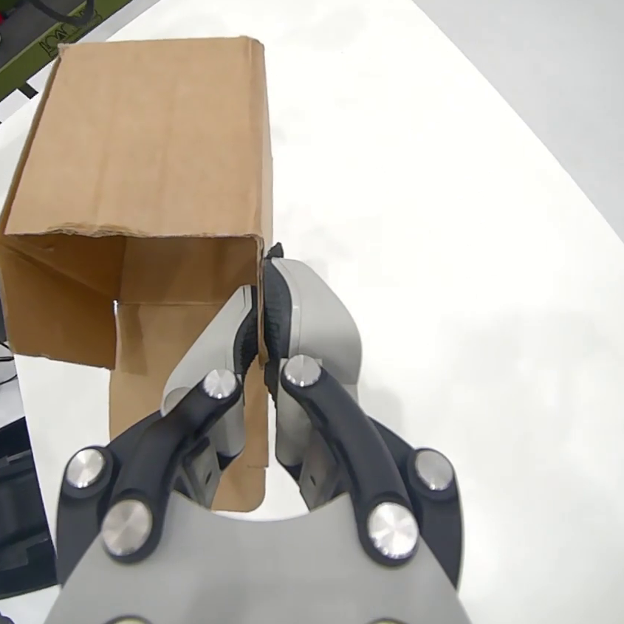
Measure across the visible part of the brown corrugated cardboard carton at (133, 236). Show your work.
Actual size ≈ 13.9 cm
Endpoints: (90, 364), (200, 39)
Size in the image = √((200 − 90)² + (364 − 39)²) = 343 px
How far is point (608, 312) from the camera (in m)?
0.26
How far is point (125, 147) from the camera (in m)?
0.12
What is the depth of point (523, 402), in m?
0.26
